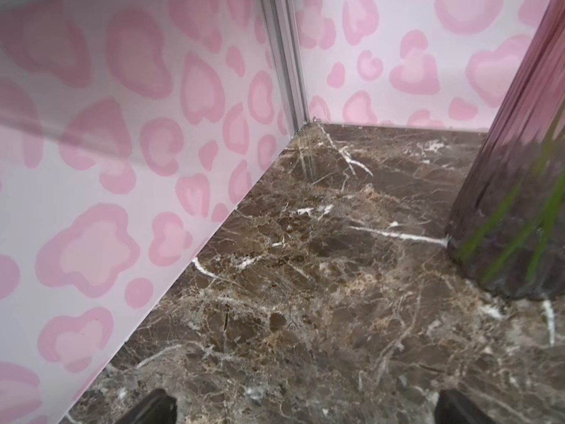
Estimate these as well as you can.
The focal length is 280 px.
The three-part move needed to put the fingertips on the dark purple vase at (551, 171) is 13.7 cm right, 5.4 cm up and 9.1 cm forward.
